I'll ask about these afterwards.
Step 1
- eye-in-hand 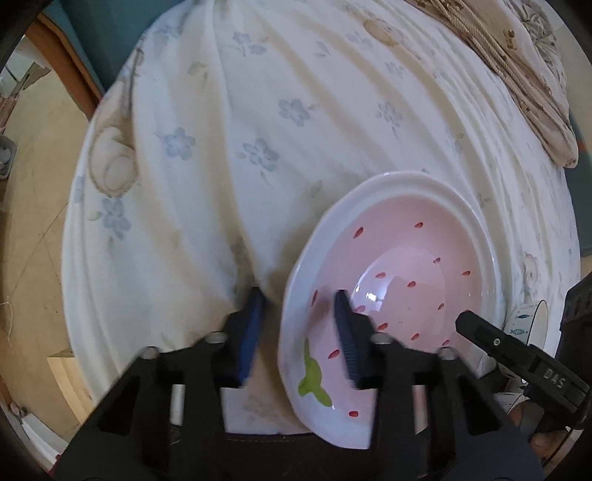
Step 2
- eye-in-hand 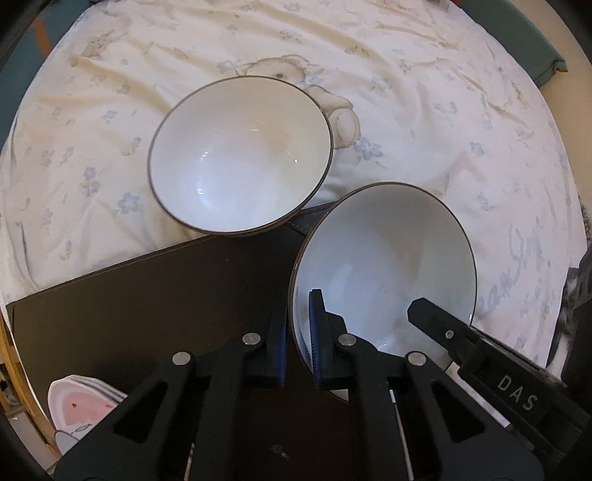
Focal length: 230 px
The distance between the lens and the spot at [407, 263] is 14.3 cm.
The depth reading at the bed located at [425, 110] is 17.6 cm.
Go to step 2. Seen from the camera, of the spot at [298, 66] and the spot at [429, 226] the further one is the spot at [298, 66].
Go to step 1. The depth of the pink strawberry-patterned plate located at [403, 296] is 14.6 cm.
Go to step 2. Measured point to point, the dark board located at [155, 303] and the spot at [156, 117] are 16.7 cm apart.
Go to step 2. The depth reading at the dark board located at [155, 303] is 14.2 cm.
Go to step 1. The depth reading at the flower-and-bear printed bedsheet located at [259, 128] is 12.7 cm.
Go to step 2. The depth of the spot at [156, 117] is 16.3 cm.
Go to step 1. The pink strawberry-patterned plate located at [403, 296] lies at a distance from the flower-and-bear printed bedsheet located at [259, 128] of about 14.8 cm.
